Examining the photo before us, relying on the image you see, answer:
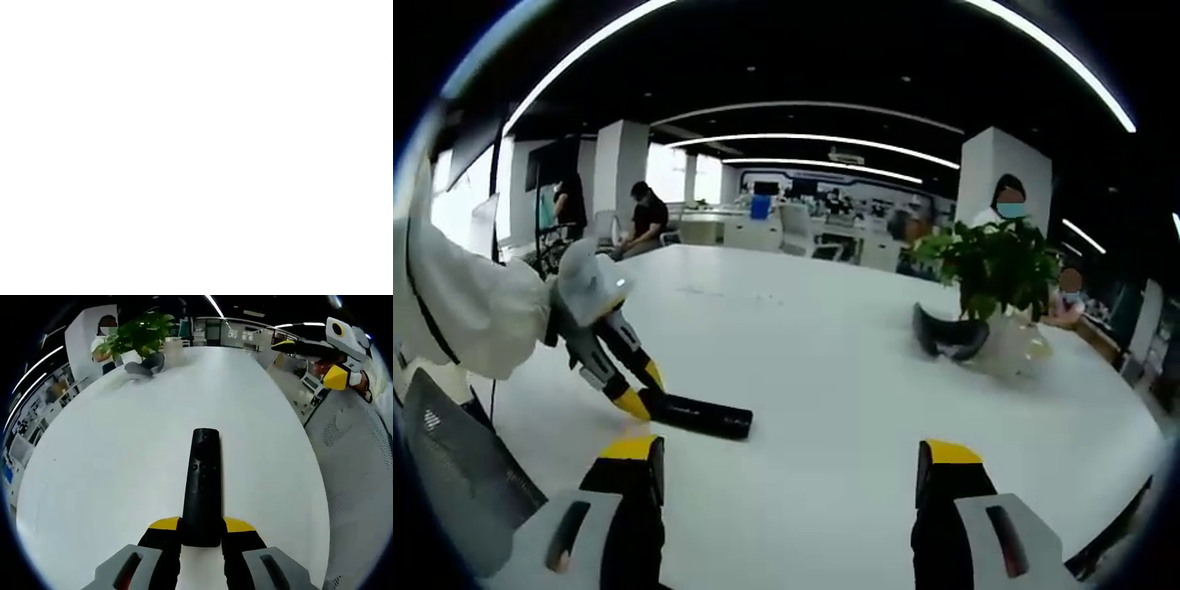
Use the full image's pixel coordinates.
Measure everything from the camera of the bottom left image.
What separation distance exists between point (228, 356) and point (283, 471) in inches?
29.69

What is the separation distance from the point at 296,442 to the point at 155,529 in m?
0.243

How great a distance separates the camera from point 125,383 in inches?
15.49

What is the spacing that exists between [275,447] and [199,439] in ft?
0.398

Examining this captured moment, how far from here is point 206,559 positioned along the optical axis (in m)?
0.098

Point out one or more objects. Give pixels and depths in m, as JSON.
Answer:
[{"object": "remote control", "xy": [201, 485], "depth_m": 0.120}, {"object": "counter", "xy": [110, 455], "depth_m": 0.178}]

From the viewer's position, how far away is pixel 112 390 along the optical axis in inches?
14.67

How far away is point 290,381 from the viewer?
260.6cm

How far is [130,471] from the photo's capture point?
0.160 metres

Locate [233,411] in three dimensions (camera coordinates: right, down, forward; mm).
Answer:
(59, -80, 237)

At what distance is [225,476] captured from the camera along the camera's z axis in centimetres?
15.5

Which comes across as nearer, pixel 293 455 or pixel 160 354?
pixel 293 455

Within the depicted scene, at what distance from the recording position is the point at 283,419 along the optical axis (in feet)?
0.743

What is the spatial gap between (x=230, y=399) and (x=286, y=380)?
3688mm

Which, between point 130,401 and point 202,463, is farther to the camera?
point 130,401

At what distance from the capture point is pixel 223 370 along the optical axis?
405 millimetres

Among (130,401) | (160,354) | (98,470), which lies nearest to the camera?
(98,470)

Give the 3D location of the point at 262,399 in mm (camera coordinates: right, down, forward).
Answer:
(143, -131, 273)
